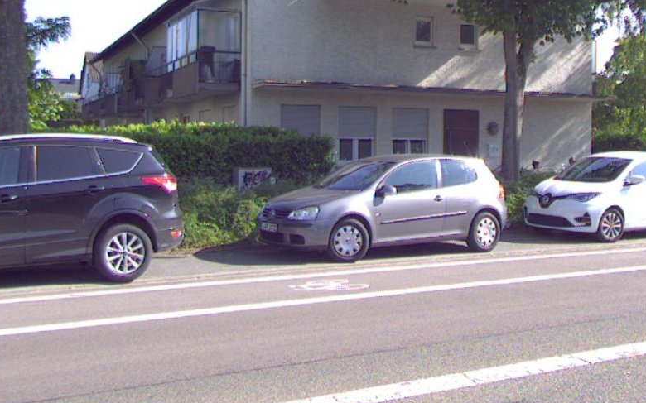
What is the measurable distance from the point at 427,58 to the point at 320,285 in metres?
17.1

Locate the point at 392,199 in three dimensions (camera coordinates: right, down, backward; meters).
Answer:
(1.03, -0.05, -11.96)

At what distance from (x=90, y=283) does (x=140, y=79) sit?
22111 mm

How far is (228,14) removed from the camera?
24.7m

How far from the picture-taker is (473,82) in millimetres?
25733

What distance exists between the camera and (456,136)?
25.5 metres

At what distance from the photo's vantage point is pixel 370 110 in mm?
24440

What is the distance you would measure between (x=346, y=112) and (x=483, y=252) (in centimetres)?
1254

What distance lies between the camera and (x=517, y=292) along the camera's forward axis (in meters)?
8.47

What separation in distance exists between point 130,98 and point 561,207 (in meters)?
21.9

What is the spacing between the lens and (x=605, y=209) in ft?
48.2

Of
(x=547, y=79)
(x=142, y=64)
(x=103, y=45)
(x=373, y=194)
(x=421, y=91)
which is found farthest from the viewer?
(x=103, y=45)

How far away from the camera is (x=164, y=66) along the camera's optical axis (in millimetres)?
26841

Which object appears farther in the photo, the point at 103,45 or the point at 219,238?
the point at 103,45

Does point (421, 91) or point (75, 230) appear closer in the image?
point (75, 230)

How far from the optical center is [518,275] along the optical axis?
982cm

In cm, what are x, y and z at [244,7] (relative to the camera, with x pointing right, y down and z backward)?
(-224, -535, -2294)

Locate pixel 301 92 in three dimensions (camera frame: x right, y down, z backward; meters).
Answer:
(-0.61, -3.05, -23.47)

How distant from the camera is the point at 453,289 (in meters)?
8.76

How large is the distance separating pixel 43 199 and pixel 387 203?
193 inches

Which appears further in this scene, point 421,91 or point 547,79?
point 547,79

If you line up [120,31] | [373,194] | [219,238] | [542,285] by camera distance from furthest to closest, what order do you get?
[120,31]
[219,238]
[373,194]
[542,285]

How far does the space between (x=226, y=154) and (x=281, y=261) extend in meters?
6.88
